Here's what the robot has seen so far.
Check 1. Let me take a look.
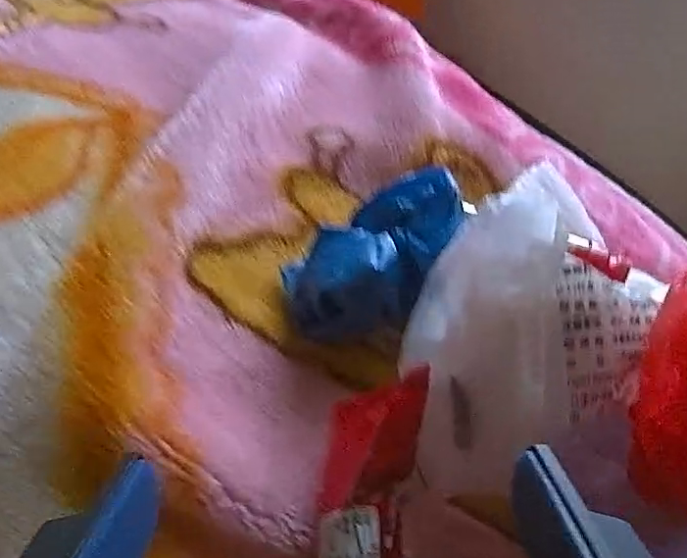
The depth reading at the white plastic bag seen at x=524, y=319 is 146 mm.
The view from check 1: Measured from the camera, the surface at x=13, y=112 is 241 mm away.
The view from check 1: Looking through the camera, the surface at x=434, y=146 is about 318 mm away.
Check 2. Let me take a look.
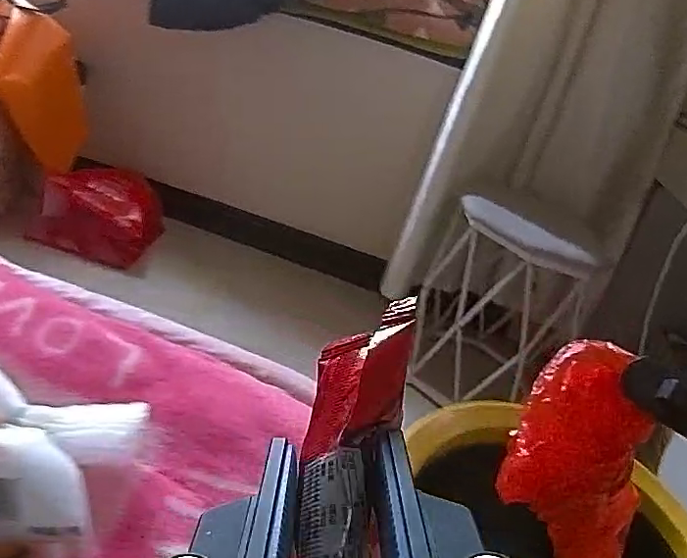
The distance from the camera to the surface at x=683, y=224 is 1280 mm.
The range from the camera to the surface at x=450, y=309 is 1354 mm.
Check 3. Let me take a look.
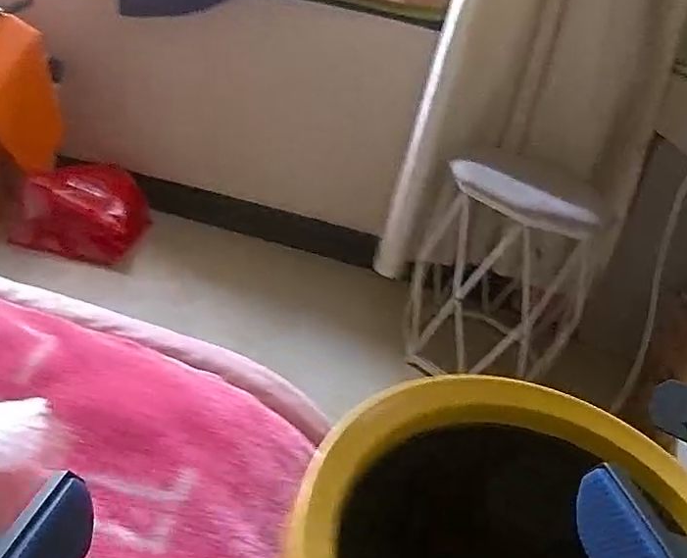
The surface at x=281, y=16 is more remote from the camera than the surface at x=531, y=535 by 982 mm.
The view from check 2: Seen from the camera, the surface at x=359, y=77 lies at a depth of 1427 mm.
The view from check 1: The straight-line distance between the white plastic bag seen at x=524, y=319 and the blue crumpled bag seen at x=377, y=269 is 53 mm.
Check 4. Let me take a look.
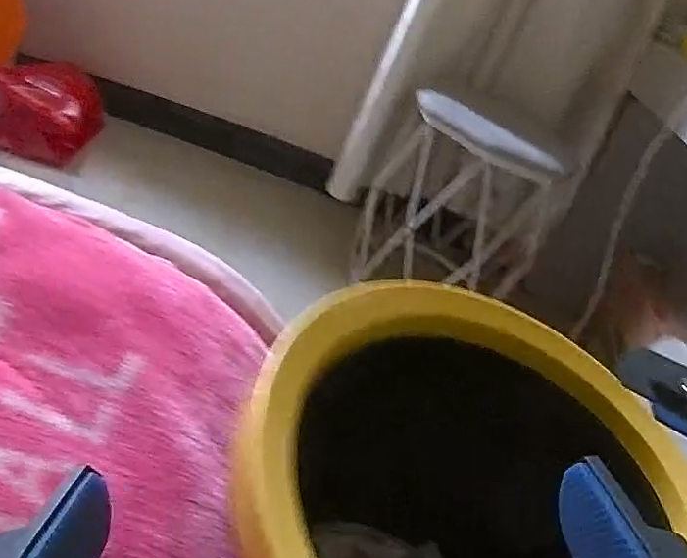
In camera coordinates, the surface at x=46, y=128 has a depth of 1241 mm.
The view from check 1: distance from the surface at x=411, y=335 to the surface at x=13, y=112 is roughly 208 mm
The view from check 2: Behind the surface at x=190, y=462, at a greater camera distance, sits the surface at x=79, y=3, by 1129 mm.
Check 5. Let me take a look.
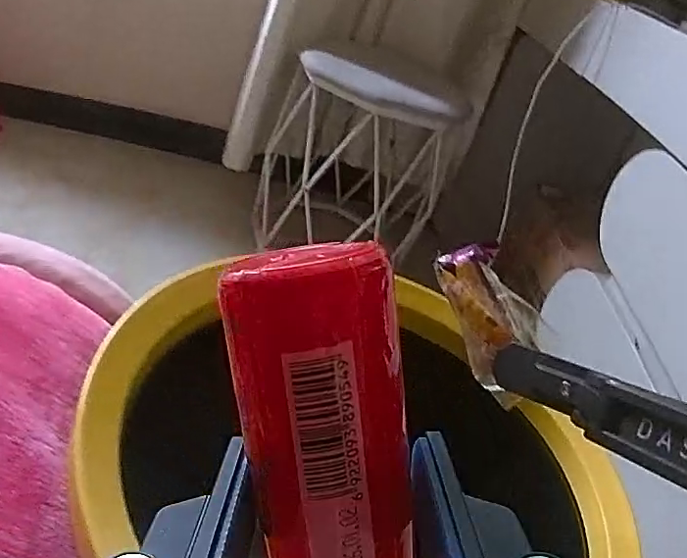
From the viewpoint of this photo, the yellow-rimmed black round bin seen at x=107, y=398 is 213 mm away.
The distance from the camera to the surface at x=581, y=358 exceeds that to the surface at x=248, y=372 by 648 mm.
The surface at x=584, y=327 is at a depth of 758 mm.
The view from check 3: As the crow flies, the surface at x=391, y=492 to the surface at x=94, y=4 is 1534 mm.
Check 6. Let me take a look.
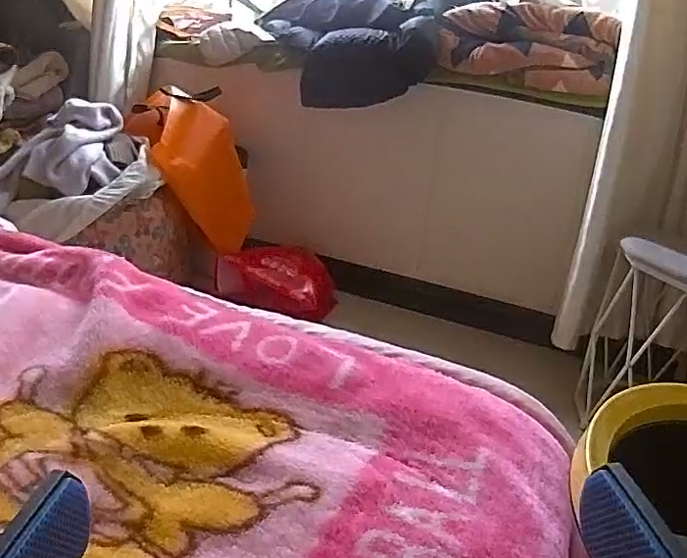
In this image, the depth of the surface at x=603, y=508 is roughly 97 mm.
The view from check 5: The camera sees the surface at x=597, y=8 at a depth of 888 mm.
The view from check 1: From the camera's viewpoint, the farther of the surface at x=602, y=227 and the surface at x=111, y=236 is the surface at x=602, y=227.
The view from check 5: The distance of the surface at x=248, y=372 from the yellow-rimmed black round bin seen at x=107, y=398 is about 141 mm.
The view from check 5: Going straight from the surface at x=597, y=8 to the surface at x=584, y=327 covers 552 mm.
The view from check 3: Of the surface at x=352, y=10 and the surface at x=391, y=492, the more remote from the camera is the surface at x=352, y=10.
